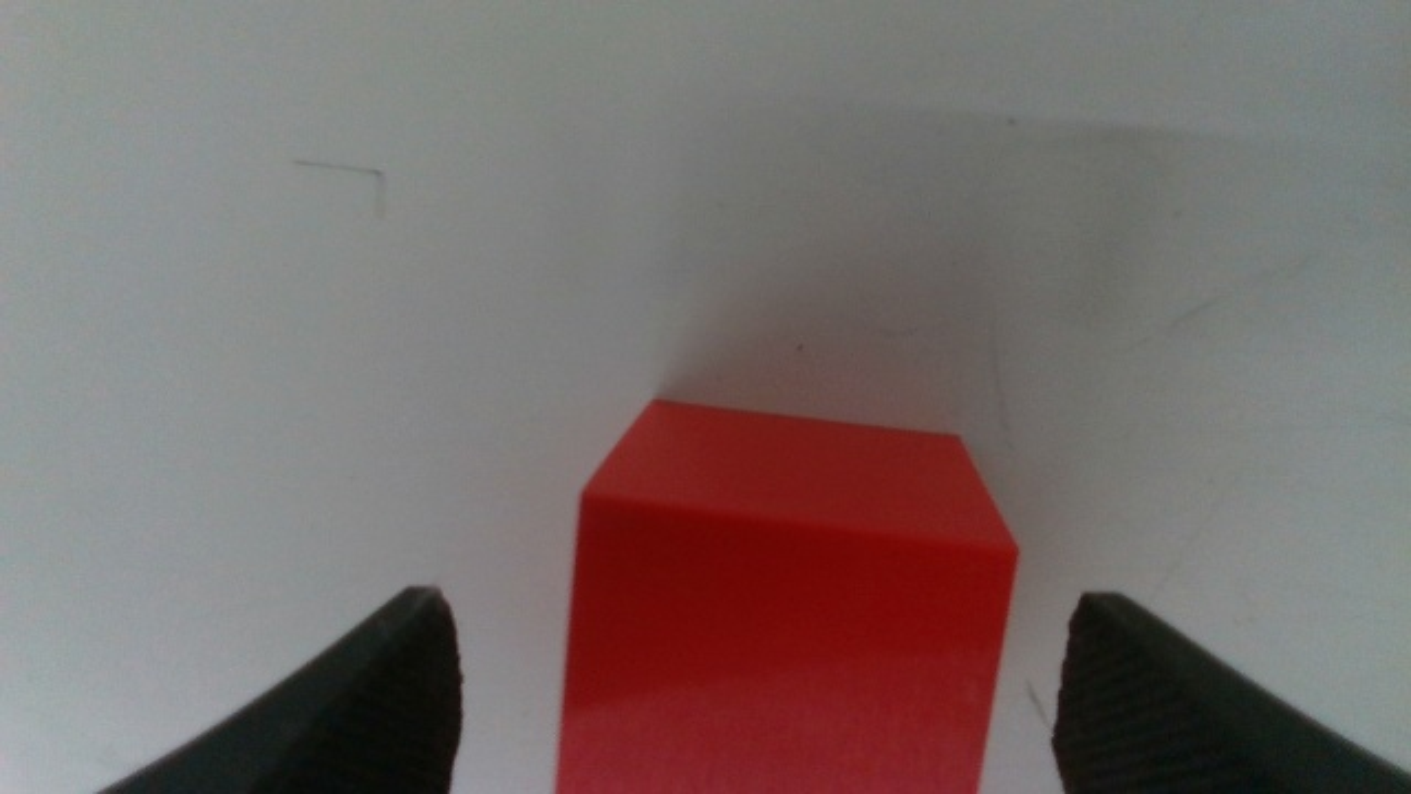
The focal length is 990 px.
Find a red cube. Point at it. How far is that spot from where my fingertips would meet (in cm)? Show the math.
Where the fingertips would meet: pixel (752, 671), depth ≈ 11.9 cm
Red cube: pixel (785, 607), depth ≈ 10.9 cm
Forward = object depth - fingertip depth = 10.9 - 11.9 = -1.0 cm
Right of the fingertips ≈ 0.3 cm
Down from the fingertips ≈ -1.0 cm
Straight-line distance = √(forward² + right² + down²) = √((-1.0)² + 0.3² + (-1.0)²) = 1.4 cm
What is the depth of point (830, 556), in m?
0.108
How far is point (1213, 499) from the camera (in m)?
0.149
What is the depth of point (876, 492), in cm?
12.2
